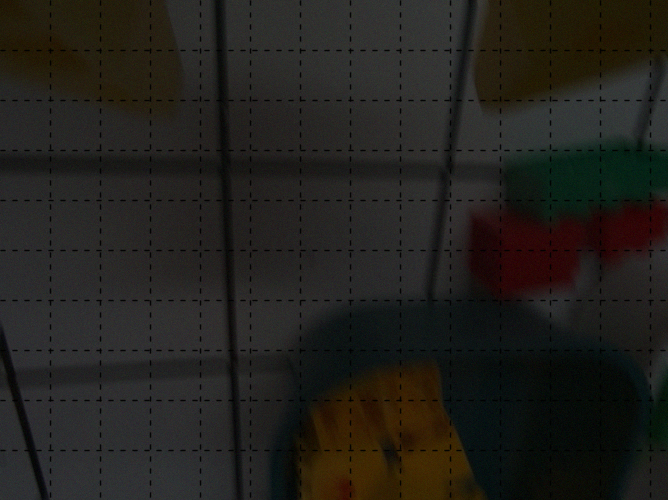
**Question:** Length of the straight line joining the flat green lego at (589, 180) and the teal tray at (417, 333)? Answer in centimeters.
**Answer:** 9.7

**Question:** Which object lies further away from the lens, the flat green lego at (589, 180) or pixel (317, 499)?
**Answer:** pixel (317, 499)

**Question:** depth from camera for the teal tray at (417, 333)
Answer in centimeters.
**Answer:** 17.6

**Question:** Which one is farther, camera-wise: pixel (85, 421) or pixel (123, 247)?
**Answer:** pixel (85, 421)

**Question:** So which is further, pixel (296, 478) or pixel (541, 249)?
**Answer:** pixel (296, 478)

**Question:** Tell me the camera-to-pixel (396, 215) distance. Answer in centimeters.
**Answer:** 20.7

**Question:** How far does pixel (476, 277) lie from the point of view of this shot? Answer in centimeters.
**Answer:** 21.7

